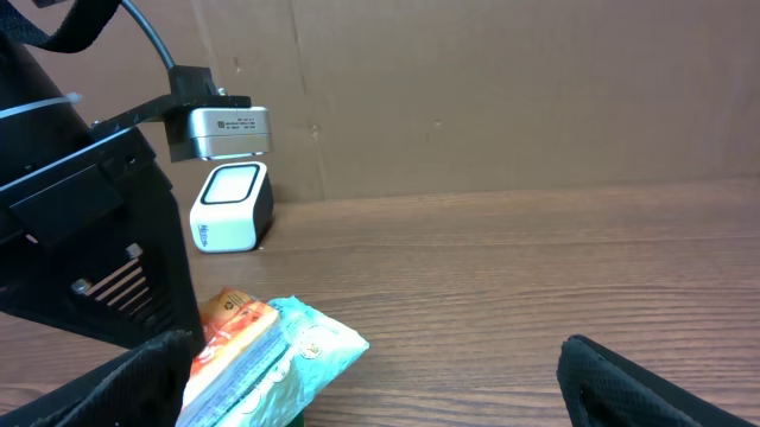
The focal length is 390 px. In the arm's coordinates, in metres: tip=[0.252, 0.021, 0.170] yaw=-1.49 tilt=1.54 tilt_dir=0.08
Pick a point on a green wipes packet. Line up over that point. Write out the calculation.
Green wipes packet: at (325, 348)
Spot straight below the gripper: below the picture
Gap right in the picture ~ -0.035 m
Gap up in the picture ~ 0.078 m
Picture right, in the arm's axes = (cos(yaw), sin(yaw)) = (cos(-1.49), sin(-1.49)) = (0.081, -0.997)
Picture up, in the arm's axes = (-sin(yaw), cos(yaw)) = (0.997, 0.081)
Move = gap right * picture right + gap up * picture up = -0.035 * (0.081, -0.997) + 0.078 * (0.997, 0.081) = (0.075, 0.041) m
Goal = tip + move = (0.252, 0.021) + (0.075, 0.041) = (0.327, 0.062) m
Distance to move = sqrt(0.075**2 + 0.041**2) = 0.085 m
Lined up before moving (within 0.02 m)? 0.085 >= 0.02, so no
